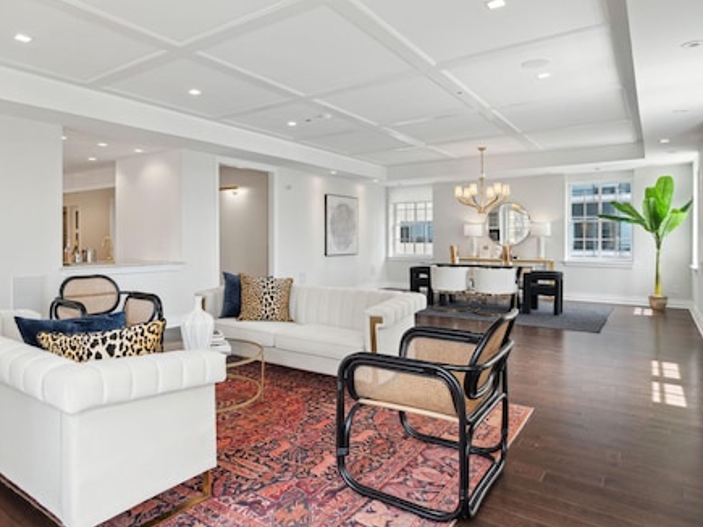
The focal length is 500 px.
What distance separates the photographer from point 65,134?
562 cm

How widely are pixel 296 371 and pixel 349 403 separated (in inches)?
41.8

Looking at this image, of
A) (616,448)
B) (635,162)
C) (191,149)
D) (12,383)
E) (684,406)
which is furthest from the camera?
(635,162)

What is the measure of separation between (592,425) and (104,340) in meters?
3.13

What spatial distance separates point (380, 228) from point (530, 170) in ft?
11.6

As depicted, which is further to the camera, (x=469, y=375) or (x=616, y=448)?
(x=616, y=448)

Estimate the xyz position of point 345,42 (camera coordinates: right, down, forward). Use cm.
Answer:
(-6, -169, 375)

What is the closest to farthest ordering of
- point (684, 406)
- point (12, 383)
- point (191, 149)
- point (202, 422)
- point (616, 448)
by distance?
point (12, 383), point (202, 422), point (616, 448), point (684, 406), point (191, 149)

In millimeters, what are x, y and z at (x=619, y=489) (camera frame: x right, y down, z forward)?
(1319, 1119, 2722)

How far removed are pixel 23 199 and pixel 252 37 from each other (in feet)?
9.89

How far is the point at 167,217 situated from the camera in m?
6.69

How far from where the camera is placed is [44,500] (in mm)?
1917

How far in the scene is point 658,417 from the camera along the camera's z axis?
3.78 meters

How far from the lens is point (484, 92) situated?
5.30 m

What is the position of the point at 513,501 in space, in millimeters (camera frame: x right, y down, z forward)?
(750, 1126, 2531)

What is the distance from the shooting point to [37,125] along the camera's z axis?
476 cm

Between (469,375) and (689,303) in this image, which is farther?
(689,303)

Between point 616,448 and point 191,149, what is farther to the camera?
point 191,149

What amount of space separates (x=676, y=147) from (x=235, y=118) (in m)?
6.06

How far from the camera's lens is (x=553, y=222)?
1024cm

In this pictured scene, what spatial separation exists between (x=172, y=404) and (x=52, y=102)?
3665 millimetres

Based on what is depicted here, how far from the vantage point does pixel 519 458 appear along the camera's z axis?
9.92 feet

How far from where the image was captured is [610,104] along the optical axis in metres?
5.91
